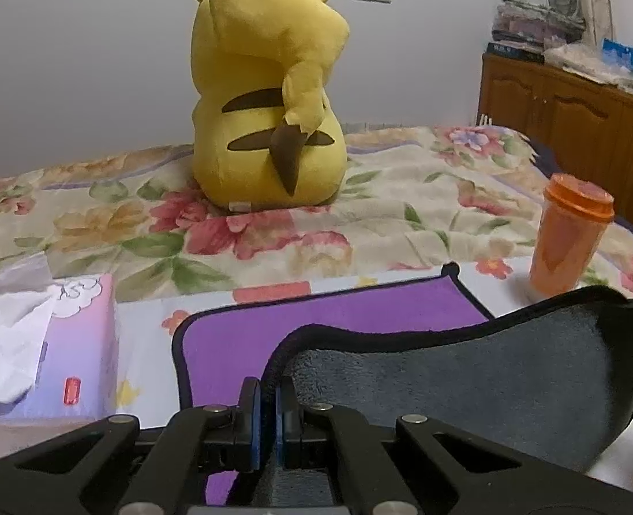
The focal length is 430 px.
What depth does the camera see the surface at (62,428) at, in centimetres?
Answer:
20.2
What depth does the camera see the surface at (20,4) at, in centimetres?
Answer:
104.1
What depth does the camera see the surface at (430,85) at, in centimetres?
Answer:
177.5
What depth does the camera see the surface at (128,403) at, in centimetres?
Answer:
28.2
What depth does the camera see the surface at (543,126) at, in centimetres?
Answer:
154.0
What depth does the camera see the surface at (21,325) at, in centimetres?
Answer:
24.4
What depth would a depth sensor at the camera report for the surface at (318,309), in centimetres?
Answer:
39.9
